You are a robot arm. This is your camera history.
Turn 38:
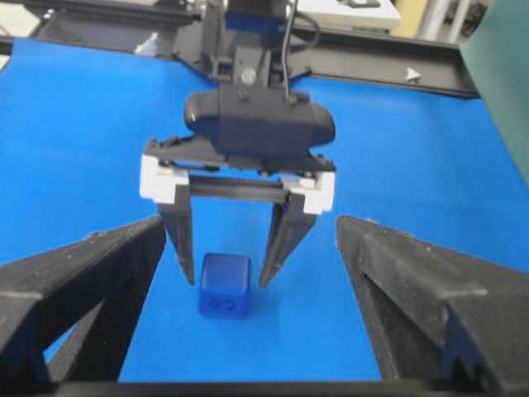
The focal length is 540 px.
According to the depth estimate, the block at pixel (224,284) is 0.436 m from the camera.
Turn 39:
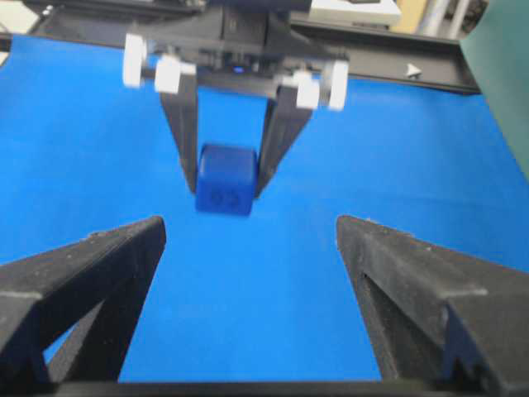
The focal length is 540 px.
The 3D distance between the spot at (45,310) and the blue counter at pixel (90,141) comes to 0.543 m.
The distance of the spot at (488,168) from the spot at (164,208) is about 0.404 m.
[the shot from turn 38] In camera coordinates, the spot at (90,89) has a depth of 0.683 m.
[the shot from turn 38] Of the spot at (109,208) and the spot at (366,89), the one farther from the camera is the spot at (366,89).
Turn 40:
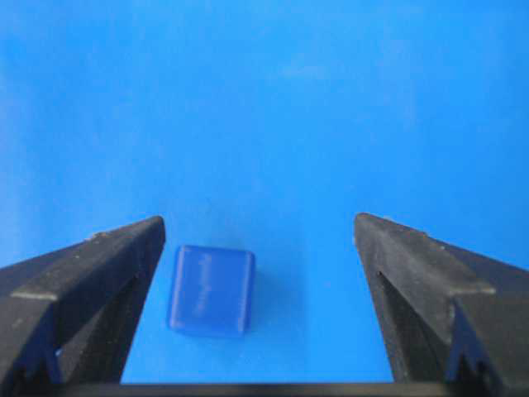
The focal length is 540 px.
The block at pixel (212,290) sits 0.258 m from the camera.
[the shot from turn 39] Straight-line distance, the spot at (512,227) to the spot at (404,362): 0.533 m.
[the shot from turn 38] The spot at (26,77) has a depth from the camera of 0.681 m.
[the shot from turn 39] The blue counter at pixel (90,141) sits 0.601 m from the camera.
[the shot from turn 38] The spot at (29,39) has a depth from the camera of 0.750 m.
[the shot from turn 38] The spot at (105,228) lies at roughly 0.512 m from the camera.
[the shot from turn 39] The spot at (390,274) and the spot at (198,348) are 0.334 m apart.
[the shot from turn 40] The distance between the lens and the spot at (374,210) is 0.311 m.
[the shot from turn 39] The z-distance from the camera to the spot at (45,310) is 0.089 m.
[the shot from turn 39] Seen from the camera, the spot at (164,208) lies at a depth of 0.539 m.
